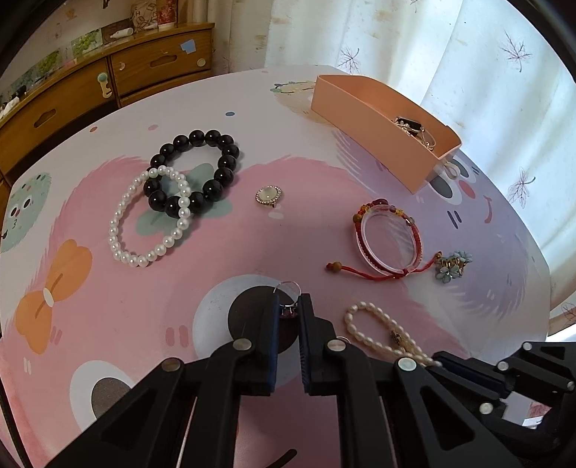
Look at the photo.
Input: distance camera the oval brooch near (269, 195)
(Unit: mm)
Output: Around 170 mm.
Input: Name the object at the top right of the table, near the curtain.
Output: An orange-pink open box
Input: Estimate the real-world distance between point (474, 228) and the oval brooch near (269, 195). (Unit: mm)
Output: Around 232 mm.
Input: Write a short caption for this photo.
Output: Robot gripper sorting jewelry
Input: how far away is the point near (288, 308) from the peach box near (374, 128)
(Unit: mm)
Output: Around 192 mm.
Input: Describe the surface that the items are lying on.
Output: They are on a table with a colorful cartoon-like print in pink, white and purple.
Input: I want to know how far the point near (288, 308) is from the camera. (Unit: mm)
Output: Around 124 mm.
